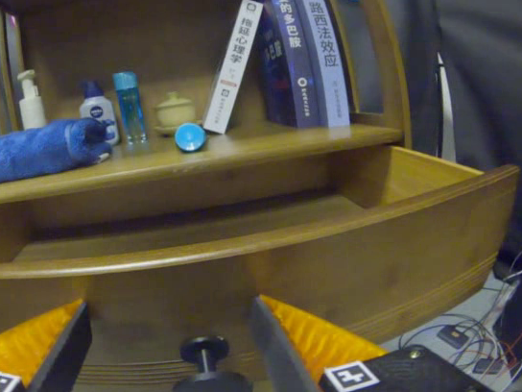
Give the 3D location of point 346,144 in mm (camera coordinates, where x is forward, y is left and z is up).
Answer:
(325, -94, 60)

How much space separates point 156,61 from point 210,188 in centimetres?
32.8

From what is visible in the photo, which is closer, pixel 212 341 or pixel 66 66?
pixel 212 341

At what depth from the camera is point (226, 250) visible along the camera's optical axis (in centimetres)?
14.3

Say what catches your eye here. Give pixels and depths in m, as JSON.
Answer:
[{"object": "fuzzy cloth towel", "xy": [33, 151], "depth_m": 0.275}, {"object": "countertop", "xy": [280, 145], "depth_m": 0.324}]

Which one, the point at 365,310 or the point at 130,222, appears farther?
the point at 130,222

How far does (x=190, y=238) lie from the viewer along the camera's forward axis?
1.266 feet

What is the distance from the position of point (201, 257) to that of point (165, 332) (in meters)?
0.06

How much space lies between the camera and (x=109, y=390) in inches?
5.97

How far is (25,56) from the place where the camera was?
17.30 inches

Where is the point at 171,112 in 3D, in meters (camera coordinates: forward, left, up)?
(0.497, 0.146, 0.161)

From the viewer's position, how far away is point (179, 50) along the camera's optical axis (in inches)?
21.88

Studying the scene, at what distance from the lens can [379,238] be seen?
16.5 cm

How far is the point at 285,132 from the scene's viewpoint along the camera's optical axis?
425mm

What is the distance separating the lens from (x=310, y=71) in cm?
41.7

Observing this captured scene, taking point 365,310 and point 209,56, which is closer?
point 365,310

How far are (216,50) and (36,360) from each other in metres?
0.65

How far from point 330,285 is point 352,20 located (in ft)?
2.81
